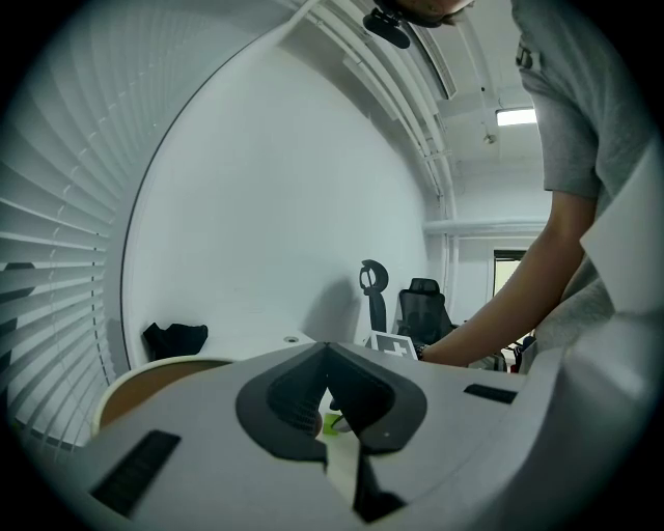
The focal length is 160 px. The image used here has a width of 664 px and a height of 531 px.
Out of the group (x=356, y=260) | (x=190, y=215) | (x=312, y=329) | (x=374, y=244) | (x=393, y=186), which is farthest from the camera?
(x=393, y=186)

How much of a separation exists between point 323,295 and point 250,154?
81.3cm

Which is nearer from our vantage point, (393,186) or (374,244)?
(374,244)

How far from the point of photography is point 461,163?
2331mm

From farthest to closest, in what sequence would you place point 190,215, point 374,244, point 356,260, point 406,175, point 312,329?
point 406,175 > point 374,244 > point 356,260 > point 312,329 > point 190,215

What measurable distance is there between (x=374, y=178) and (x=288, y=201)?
93.9 cm

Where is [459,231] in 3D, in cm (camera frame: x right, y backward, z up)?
(223.2, -221.3, 54.7)

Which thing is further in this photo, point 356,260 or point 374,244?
point 374,244

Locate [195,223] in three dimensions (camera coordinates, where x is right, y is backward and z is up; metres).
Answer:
(-0.491, -0.459, 0.147)

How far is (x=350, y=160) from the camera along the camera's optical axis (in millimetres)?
1049

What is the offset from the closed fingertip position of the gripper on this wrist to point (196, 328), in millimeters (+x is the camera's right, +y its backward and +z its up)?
(-481, -322, -178)

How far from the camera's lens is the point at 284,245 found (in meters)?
0.72

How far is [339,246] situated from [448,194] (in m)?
2.89

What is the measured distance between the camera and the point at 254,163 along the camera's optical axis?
59.5cm

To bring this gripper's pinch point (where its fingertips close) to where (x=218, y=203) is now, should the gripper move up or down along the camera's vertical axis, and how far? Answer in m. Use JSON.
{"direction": "up", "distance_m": 0.286}

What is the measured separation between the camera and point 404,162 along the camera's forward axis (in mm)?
1925

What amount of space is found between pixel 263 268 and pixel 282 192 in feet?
1.23

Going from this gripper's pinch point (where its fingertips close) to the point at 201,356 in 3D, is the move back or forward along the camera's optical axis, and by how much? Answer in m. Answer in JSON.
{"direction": "forward", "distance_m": 0.257}

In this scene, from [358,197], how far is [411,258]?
50.26 inches

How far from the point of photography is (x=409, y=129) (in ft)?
4.56

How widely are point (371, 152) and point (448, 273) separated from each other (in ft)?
7.93

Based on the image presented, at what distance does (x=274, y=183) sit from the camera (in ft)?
2.19

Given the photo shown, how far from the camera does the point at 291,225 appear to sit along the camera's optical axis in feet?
2.43

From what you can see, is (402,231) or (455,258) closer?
(402,231)

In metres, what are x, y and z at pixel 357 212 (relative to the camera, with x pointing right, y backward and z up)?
(0.204, -1.102, 0.377)

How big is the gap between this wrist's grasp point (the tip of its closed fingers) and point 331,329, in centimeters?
90.0

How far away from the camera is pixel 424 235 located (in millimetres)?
2505
